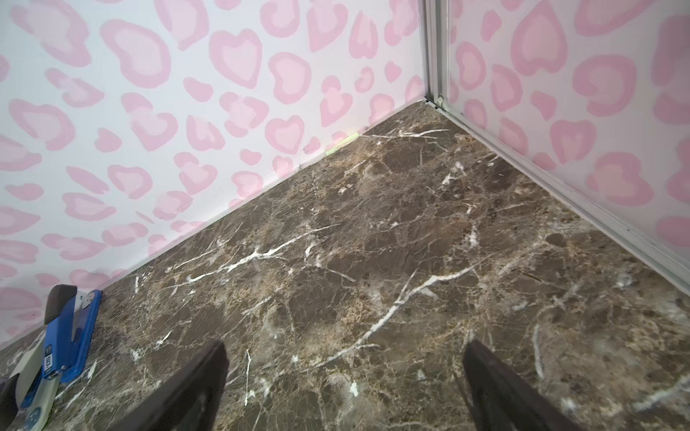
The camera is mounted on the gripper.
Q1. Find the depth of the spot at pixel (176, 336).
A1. About 35.6 centimetres

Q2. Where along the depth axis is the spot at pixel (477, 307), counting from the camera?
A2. About 24.8 centimetres

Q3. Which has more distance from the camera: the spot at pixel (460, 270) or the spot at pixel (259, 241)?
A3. The spot at pixel (259, 241)

